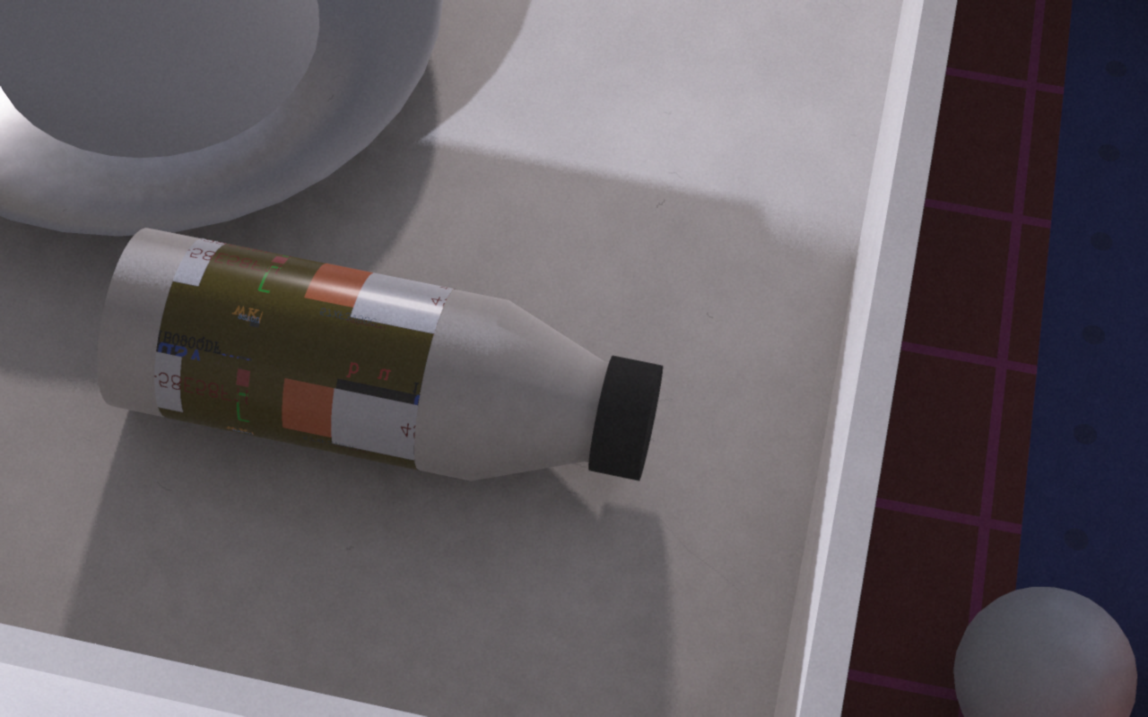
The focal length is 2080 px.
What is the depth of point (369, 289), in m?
0.519
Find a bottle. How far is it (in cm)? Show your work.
Location: (362, 364)
Endpoints: (103, 312), (653, 423)
Size in pixels = √((653 − 103)² + (423 − 312)²) = 561 px
Physical size ≈ 13.9 cm
Distance = focal length × physical size ÷ size in pixels = 2080 × 13.9 ÷ 561 = 51.5 cm
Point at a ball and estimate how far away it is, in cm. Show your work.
Location: (1045, 659)
Endpoints: (956, 652), (1132, 652)
Size in pixels = 1132 − 956 = 176 px
Physical size ≈ 4.0 cm
Distance = focal length × physical size ÷ size in pixels = 2080 × 4.0 ÷ 176 = 47.3 cm
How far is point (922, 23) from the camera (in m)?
0.476
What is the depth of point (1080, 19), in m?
0.635
